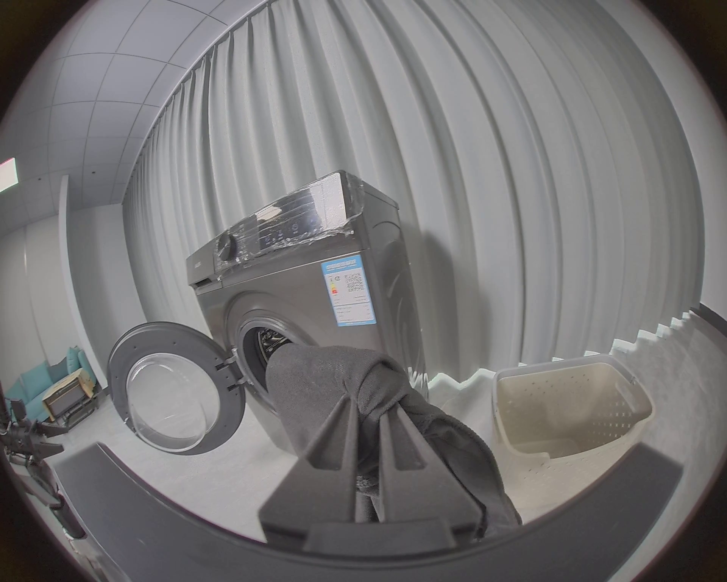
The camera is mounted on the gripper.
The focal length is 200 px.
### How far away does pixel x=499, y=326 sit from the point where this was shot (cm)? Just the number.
76.5

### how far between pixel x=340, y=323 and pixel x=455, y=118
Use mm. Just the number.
891

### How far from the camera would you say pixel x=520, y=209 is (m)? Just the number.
0.620

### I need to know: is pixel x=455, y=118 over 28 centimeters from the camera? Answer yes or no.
yes

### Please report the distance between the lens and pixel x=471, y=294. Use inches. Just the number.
30.4

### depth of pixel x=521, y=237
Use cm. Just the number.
64.7

